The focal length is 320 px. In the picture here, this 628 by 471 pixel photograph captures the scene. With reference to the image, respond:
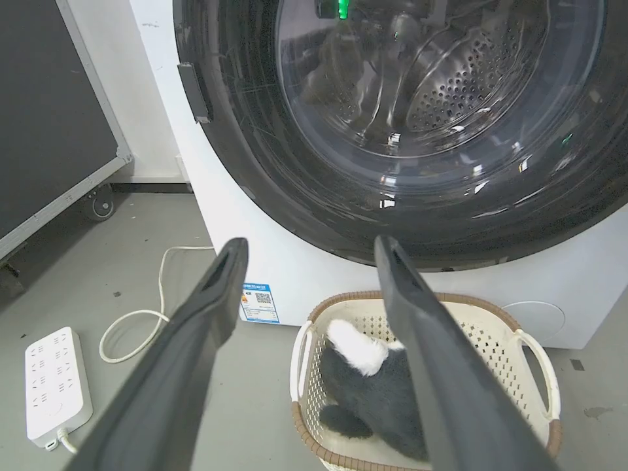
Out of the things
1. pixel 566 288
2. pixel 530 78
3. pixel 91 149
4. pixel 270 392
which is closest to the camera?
pixel 530 78

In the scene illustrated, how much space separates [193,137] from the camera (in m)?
0.401

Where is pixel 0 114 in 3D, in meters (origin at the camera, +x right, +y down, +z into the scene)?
(-0.728, -0.280, 0.711)

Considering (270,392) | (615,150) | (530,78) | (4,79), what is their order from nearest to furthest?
(615,150)
(530,78)
(270,392)
(4,79)

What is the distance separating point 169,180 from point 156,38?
89.1 centimetres

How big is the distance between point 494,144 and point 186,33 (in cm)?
34.5

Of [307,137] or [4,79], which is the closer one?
[307,137]

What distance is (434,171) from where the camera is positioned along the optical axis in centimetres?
38.8

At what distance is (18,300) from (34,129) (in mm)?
444

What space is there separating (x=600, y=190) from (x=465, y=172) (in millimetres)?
130

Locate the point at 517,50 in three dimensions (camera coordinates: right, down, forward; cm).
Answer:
(20.8, -19.0, 30.9)

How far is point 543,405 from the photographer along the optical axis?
35.1 centimetres

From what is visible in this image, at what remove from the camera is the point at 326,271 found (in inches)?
19.87

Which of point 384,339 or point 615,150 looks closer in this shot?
point 615,150

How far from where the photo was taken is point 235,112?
348mm

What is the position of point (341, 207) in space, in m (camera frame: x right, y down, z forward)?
(0.033, -0.034, 0.388)

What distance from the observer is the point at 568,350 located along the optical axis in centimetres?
53.9

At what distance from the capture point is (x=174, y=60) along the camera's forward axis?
0.347 m

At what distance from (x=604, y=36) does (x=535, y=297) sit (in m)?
0.334

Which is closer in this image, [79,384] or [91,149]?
[79,384]

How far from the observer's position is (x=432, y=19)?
12.11 inches

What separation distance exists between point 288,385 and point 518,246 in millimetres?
422

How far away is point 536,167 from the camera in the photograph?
0.324 metres
